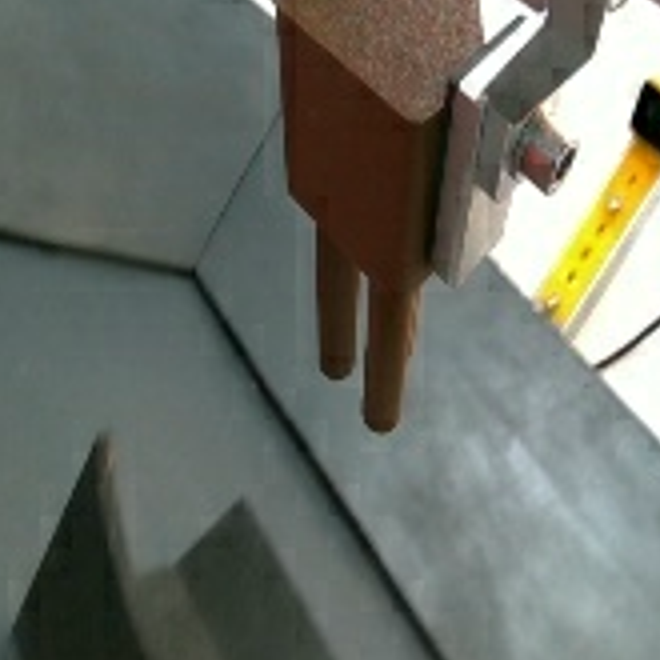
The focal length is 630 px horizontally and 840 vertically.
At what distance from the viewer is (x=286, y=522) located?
39.3cm

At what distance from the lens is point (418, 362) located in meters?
0.47

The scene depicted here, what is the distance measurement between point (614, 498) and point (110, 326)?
0.35m

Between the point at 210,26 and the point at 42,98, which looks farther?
the point at 210,26

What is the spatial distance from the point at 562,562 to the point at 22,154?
1.312 ft

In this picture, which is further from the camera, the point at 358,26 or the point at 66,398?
the point at 66,398

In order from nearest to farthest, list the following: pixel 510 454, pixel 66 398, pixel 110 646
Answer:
pixel 110 646 < pixel 66 398 < pixel 510 454

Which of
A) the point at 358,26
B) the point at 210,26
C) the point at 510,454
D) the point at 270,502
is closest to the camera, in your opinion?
the point at 358,26

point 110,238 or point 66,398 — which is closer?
point 66,398

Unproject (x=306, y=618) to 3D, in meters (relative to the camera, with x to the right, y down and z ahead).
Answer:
(-0.011, 0.098, 0.289)

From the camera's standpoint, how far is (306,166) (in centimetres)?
13.5

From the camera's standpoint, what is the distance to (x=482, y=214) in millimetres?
118

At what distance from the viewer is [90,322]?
40.1 cm

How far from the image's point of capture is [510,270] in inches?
24.11

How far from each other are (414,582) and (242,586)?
14.3 centimetres

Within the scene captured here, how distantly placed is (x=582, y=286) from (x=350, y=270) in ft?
1.39

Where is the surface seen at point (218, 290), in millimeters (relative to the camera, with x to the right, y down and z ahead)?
(-90, -25, 510)

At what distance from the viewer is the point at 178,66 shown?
505 mm

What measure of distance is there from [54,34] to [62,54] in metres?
0.01

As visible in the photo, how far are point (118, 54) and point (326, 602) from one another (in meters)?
0.33

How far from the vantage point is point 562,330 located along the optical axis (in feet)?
1.76

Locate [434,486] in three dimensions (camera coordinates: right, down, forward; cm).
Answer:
(7.1, 8.0, 43.0)

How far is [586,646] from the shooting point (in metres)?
0.38
